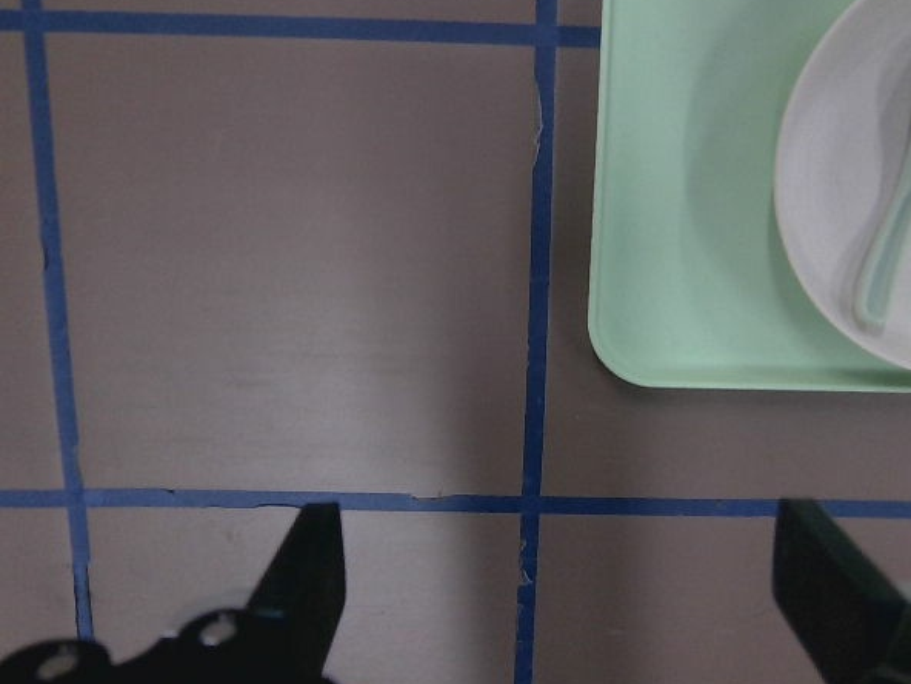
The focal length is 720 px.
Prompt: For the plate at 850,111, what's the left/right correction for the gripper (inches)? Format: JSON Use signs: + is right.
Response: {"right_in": 5.7}

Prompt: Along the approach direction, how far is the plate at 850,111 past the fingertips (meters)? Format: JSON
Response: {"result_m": 0.206}

